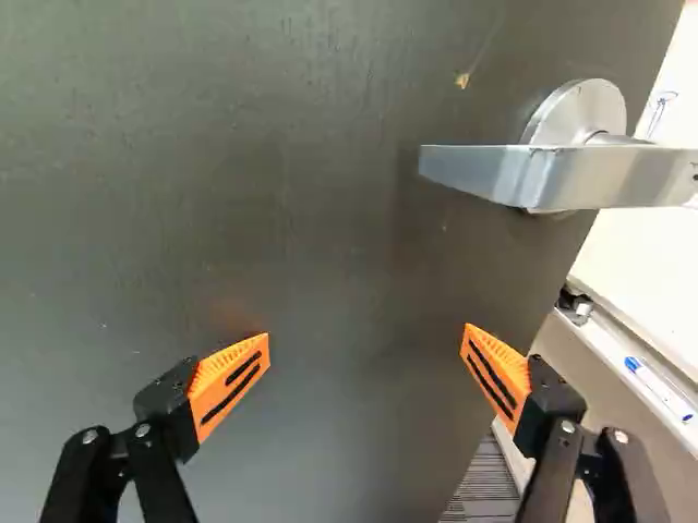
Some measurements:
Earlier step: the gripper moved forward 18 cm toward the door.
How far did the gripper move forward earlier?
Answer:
It moved forward 18 cm.
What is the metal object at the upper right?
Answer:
A silver lever door handle.
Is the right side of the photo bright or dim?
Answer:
Bright, nearly washed out.
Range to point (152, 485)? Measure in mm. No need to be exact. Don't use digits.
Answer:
Eighty-two millimetres.
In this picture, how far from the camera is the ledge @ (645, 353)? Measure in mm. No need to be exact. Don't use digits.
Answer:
Four hundred sixty-six millimetres.
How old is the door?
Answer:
Can't tell from the photo.
